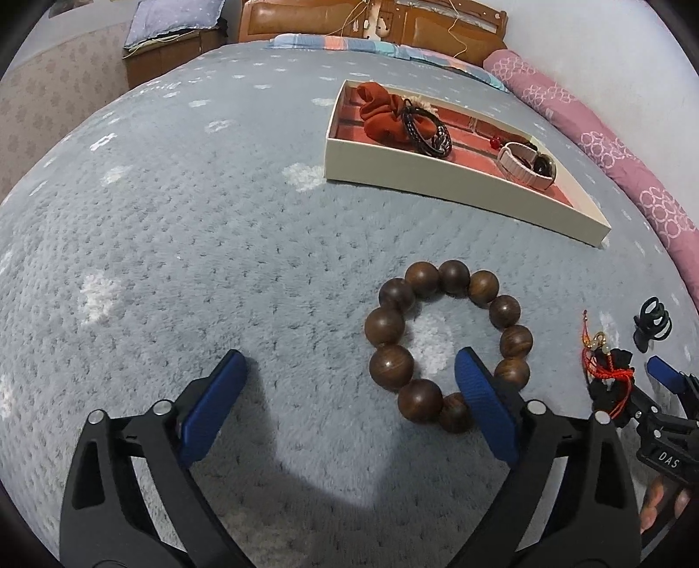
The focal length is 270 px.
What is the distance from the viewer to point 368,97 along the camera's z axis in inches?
9.60

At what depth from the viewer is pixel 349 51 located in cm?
91.4

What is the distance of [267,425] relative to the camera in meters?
0.096

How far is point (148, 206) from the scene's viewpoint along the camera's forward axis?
157 mm

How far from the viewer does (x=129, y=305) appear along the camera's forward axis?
0.112 metres

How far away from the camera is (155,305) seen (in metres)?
0.116

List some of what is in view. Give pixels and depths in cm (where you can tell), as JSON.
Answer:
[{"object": "grey bedspread", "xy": [175, 240], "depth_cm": 14.3}, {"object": "wooden bead bracelet", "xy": [446, 345]}]

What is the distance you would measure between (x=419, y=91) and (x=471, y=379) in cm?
60.6

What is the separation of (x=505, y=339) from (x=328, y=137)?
0.560 feet

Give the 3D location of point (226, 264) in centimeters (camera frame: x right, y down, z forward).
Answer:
(-6.8, -0.7, 13.9)

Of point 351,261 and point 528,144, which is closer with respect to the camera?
point 351,261

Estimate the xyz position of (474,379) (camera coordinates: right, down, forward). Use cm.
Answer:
(4.8, 3.9, 9.2)

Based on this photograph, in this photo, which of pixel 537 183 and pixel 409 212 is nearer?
pixel 409 212

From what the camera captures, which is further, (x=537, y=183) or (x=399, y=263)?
(x=537, y=183)

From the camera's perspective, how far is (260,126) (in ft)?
0.835

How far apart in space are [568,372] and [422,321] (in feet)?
0.370

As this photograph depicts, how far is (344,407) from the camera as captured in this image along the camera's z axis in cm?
10.6

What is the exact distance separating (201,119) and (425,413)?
1.236ft
